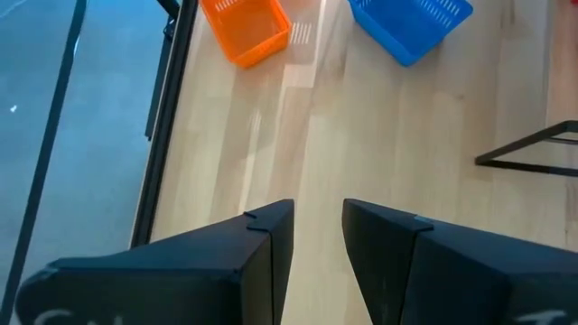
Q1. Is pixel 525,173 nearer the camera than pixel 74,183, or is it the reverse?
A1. Pixel 525,173

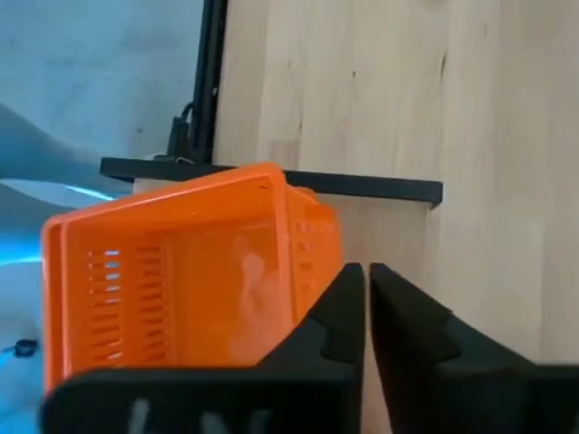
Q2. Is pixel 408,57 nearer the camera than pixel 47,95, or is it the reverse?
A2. Pixel 408,57

